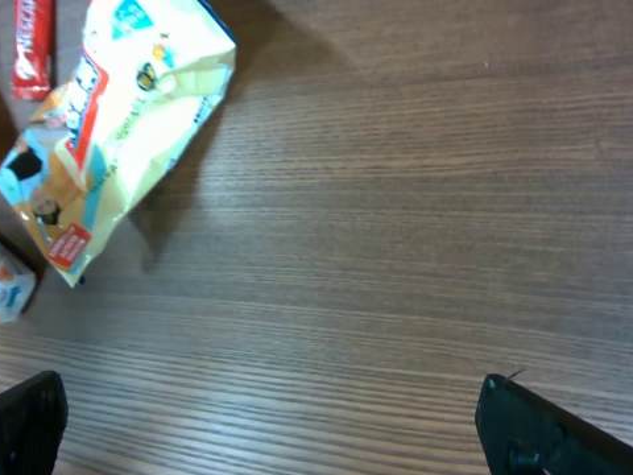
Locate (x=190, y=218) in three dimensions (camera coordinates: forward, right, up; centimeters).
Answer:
(29.3, -8.9, 1.3)

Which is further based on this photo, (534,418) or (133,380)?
(133,380)

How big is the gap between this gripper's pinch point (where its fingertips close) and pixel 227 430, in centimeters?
24.6

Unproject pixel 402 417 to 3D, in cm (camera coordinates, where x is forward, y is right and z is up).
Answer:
(27.5, 5.3, -11.3)

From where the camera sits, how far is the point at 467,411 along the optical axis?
26.5 cm

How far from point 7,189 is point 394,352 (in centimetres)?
26.8

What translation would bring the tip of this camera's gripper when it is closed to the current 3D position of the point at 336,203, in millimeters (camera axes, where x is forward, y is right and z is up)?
(173, 22, 55)

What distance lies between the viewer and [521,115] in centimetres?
23.8

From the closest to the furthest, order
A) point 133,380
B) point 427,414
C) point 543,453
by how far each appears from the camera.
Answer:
point 543,453 → point 427,414 → point 133,380

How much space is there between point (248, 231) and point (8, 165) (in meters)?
0.16

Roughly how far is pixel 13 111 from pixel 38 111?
0.06m

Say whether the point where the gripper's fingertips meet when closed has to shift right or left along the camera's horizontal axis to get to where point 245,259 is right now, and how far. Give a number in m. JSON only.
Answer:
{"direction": "left", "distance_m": 0.038}

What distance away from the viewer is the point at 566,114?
0.765 feet

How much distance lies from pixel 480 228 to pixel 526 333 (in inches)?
2.51

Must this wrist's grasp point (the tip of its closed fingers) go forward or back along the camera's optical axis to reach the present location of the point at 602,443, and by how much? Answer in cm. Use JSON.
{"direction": "back", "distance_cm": 2.6}

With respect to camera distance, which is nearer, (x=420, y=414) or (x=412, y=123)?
(x=412, y=123)

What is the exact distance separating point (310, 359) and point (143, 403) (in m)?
0.15

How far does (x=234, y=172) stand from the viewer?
0.921 ft

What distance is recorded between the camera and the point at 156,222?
300mm

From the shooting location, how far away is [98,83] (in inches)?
9.22

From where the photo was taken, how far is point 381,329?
10.66 inches

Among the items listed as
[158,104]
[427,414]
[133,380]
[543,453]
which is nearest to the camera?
[543,453]

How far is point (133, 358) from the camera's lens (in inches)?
12.65

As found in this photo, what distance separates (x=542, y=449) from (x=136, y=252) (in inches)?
11.41

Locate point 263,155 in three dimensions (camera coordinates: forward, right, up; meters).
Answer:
(0.275, -0.035, 0.053)

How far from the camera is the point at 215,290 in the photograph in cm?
29.6
